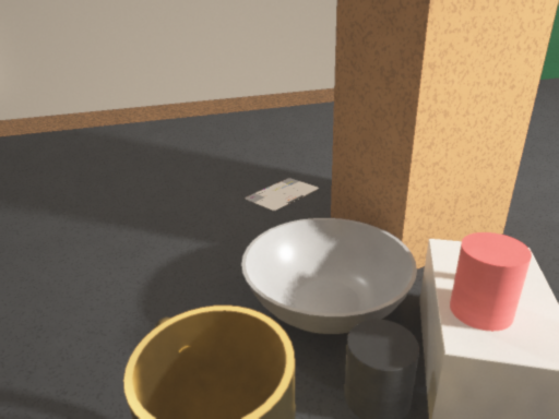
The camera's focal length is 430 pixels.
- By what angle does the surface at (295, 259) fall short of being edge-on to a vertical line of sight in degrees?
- 42 deg
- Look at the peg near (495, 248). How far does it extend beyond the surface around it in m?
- 0.044 m
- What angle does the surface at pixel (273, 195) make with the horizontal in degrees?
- 0 deg
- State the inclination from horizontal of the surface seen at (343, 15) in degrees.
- 90 deg
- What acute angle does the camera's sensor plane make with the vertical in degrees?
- 27 deg
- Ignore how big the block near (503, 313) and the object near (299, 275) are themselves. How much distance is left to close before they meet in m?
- 0.008 m
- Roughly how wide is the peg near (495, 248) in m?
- 0.036 m
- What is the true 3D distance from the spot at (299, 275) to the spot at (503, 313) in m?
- 0.184 m
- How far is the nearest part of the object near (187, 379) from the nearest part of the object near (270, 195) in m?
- 0.288 m
